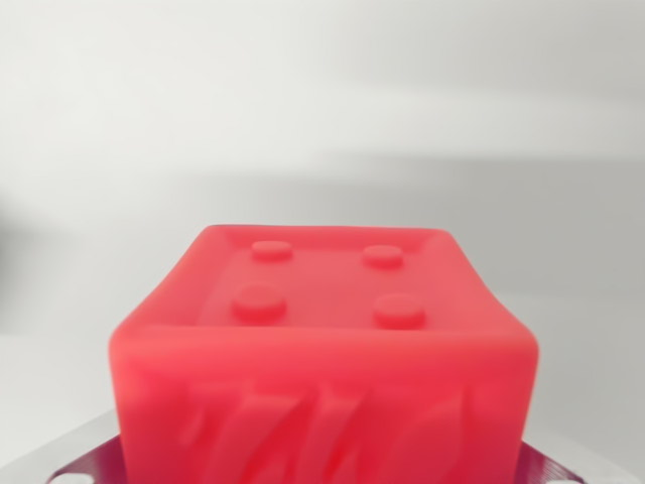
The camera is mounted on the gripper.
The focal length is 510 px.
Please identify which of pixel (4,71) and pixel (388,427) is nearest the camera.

pixel (388,427)

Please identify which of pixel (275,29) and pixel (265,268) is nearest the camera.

pixel (265,268)

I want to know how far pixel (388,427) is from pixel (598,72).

18.0 cm

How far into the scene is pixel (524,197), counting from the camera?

20.8 cm

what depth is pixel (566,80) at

19.6 cm

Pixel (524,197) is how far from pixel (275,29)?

11.8 cm

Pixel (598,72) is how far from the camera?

19.5 cm

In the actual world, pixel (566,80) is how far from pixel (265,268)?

16.2 cm

